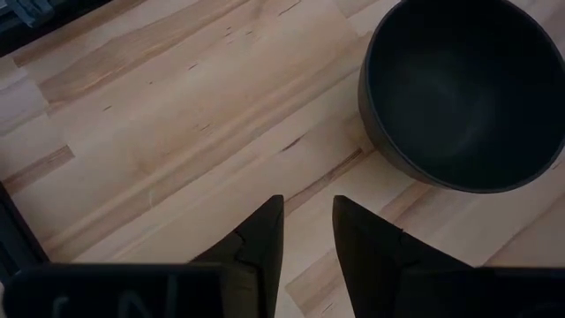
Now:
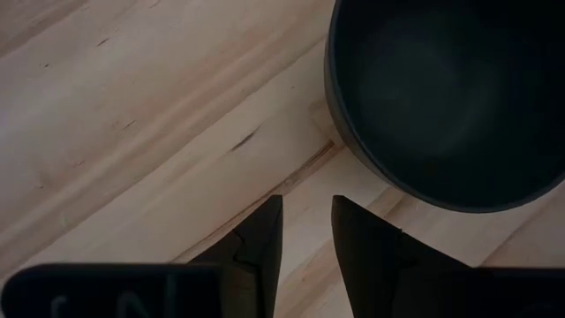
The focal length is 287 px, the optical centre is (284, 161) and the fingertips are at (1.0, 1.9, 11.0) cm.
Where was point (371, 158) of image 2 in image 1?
[401, 155]
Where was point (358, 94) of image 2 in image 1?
[384, 112]
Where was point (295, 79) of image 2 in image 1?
[333, 100]
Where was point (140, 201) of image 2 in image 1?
[210, 186]
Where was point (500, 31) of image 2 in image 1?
[494, 67]
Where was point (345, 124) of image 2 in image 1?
[377, 127]
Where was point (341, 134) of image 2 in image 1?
[371, 139]
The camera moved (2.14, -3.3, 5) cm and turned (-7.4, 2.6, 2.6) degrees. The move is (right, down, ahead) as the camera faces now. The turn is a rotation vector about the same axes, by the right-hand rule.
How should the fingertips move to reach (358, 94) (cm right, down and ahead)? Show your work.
Same point in image 1: (384, 112)
Lens distortion: small
Corrected for the turn = (384, 112) rotated by (7.4, -2.6, -2.6) degrees = (369, 69)
Disparity in y = 69 - 94 = -25 px
Pixels from centre = 69 - 161 = -92 px
Depth = (focal length * move down - pixels from centre * move ahead) / disparity = (287 * (-3.3) - (-92) * 5) / (-25) = (-947.1 - (-460)) / (-25) = -487.1 / (-25) = 19.5 cm
Right of the camera = (x - centre x) * depth / focal length = (358 - 284) * 19.5 / 287 = 5.0 cm
Down from the camera = (y - centre y) * depth / focal length = (94 - 161) * 19.5 / 287 = -4.6 cm
From the fingertips = (right, down, depth) - fingertips = (5.0, -4.6, 19.5) - (1.0, 1.9, 11.0) = (4.0, -6.5, 8.5) cm
Between the fingers? no
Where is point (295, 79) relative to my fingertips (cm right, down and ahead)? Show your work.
Same point in image 1: (333, 100)
Lens distortion: small
Corrected for the turn = (333, 100) rotated by (7.4, -2.6, -2.6) degrees = (317, 59)
Disparity in x = 317 - 295 = 22 px
Pixels from centre = 317 - 284 = 33 px
Depth = (focal length * move right - pixels from centre * move ahead) / disparity = (287 * 2.14 - 33 * 5) / 22 = (614.18 - 165) / 22 = 449.18 / 22 = 20.4 cm
Right of the camera = (x - centre x) * depth / focal length = (295 - 284) * 20.4 / 287 = 0.8 cm
Down from the camera = (y - centre y) * depth / focal length = (79 - 161) * 20.4 / 287 = -5.8 cm
From the fingertips = (right, down, depth) - fingertips = (0.8, -5.8, 20.4) - (1.0, 1.9, 11.0) = (-0.2, -7.7, 9.4) cm
Between the fingers? no
